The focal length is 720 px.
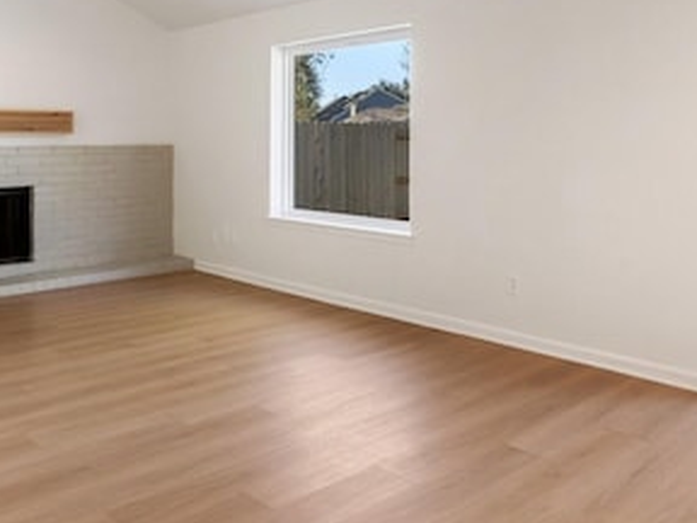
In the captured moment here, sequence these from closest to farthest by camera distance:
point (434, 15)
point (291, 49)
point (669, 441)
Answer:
point (669, 441) < point (434, 15) < point (291, 49)

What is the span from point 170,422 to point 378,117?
288 cm

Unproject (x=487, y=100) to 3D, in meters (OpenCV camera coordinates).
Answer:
(0.86, -1.00, 4.29)

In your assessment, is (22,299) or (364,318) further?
(22,299)

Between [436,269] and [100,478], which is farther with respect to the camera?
[436,269]

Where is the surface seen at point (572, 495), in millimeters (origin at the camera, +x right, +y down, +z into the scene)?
(797, 816, 2540)

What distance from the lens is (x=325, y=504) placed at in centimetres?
264

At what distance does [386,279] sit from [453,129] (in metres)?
1.24

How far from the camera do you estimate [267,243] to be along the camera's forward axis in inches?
251

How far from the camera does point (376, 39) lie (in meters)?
5.29

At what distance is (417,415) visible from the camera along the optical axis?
3.37m

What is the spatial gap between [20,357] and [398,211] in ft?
8.21

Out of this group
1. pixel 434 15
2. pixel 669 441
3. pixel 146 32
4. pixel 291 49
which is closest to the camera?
pixel 669 441

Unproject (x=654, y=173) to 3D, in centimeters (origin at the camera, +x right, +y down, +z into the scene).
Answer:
(157, -45, 344)

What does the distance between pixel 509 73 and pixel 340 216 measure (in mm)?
2203

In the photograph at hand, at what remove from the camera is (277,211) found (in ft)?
20.7

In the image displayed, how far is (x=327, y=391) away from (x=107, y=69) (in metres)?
4.57

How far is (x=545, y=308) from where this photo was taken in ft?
13.5

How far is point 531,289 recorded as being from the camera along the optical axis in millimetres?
4179

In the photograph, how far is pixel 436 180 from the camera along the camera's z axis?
15.5 feet

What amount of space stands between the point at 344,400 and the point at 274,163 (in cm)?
310

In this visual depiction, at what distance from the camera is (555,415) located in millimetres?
3245

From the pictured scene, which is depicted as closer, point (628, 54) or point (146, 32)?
point (628, 54)
